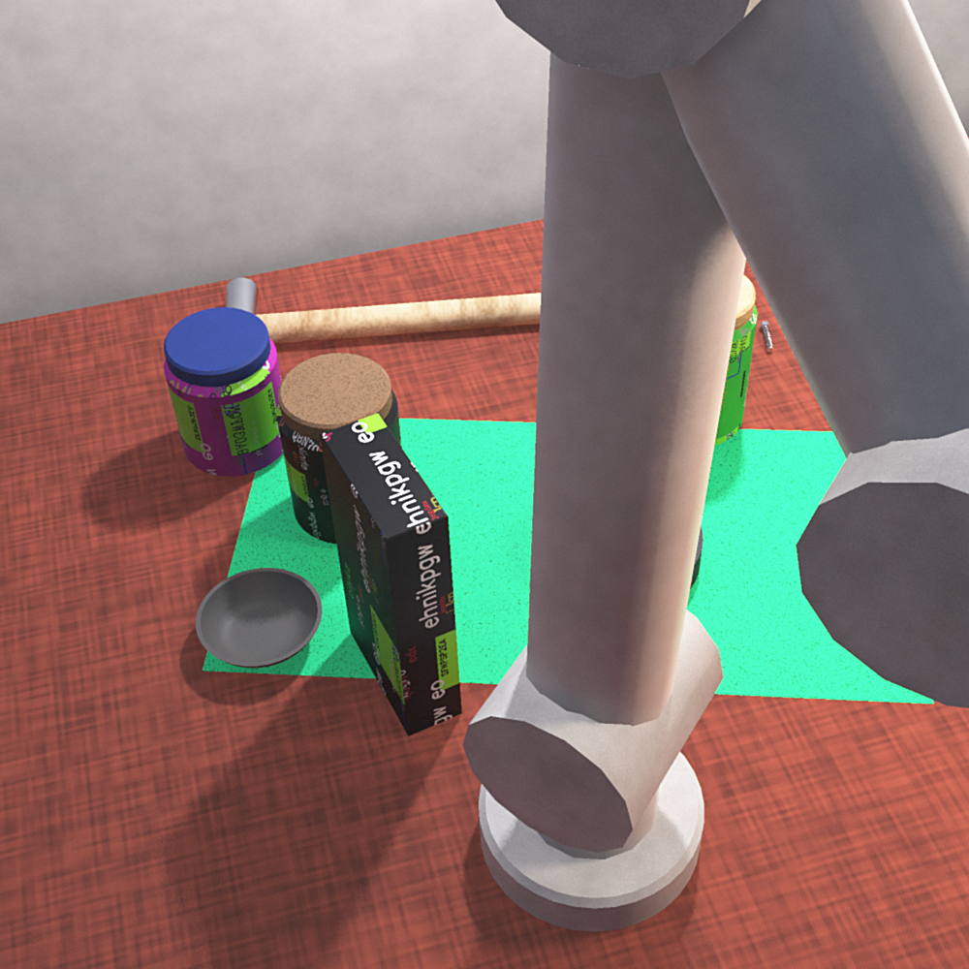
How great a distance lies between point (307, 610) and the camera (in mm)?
944

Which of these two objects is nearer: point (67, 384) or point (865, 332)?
point (865, 332)

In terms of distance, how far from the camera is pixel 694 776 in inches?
32.29

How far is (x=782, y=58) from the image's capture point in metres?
0.400

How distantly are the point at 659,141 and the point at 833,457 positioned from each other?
0.639 m

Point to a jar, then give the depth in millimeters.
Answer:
[225,390], 987 millimeters

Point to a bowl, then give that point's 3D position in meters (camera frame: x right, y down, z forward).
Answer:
(259, 617), at (-0.152, 0.090, 0.950)

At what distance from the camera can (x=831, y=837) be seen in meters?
0.826

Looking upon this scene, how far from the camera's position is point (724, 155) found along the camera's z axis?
42.6cm

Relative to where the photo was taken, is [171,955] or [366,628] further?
[366,628]

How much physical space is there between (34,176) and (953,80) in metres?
0.992

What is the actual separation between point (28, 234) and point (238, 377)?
51.0 centimetres

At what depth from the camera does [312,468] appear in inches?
37.08

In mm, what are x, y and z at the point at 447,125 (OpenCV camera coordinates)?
(-38, -365, 1426)

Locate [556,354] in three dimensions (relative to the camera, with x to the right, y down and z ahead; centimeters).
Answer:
(2.7, -5.0, 53.5)

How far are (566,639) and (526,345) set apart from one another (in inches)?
20.98

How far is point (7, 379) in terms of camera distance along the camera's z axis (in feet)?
3.731

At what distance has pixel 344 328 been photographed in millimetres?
1143

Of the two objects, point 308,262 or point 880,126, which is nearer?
point 880,126
